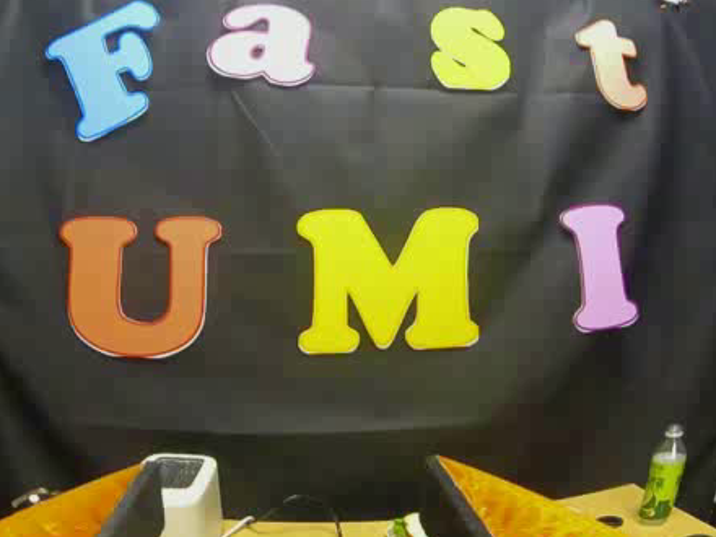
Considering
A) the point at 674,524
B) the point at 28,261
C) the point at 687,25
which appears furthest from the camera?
the point at 687,25

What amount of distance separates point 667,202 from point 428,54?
0.638 m

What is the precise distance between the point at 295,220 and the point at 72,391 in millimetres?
563

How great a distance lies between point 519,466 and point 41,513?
0.988 metres

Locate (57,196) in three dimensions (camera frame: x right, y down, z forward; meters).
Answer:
(-0.576, -0.154, 0.874)

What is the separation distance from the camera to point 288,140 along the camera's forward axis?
0.938 metres

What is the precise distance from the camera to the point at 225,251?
91.1 centimetres

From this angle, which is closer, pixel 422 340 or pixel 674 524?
pixel 674 524

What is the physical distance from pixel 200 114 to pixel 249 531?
86.7 centimetres

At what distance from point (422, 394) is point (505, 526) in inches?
33.45

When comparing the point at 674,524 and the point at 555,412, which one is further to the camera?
the point at 555,412

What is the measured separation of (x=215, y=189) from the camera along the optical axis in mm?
920

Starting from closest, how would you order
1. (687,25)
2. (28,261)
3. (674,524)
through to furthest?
(674,524) < (28,261) < (687,25)

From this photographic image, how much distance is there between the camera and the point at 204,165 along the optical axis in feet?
3.016

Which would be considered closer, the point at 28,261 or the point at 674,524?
the point at 674,524

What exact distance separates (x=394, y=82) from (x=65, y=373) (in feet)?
2.982

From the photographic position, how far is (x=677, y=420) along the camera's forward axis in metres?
0.878

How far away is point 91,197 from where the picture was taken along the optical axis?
884mm

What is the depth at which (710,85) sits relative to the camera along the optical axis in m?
1.010

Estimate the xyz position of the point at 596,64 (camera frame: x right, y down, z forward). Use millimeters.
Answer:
(560, -516, 1020)

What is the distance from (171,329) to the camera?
2.922 feet

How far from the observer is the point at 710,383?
881 mm

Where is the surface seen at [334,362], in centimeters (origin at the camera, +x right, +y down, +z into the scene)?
(-4.0, 19.2, 92.3)
